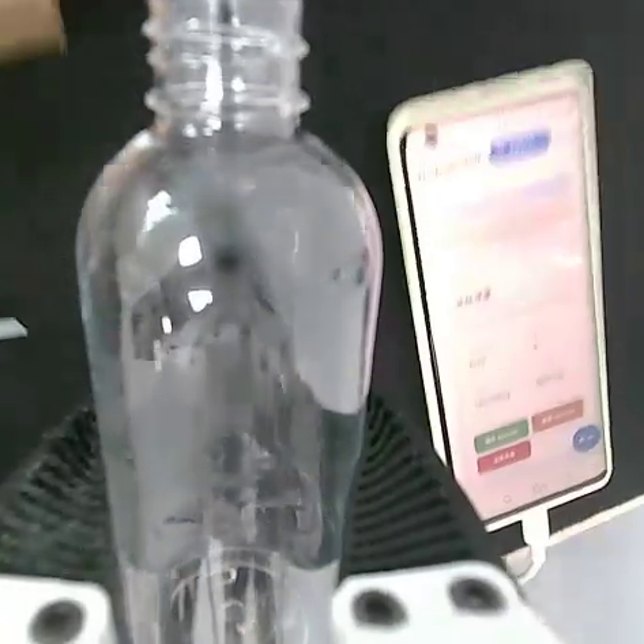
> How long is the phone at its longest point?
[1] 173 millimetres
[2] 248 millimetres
[1]
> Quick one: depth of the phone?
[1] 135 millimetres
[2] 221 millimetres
[2]
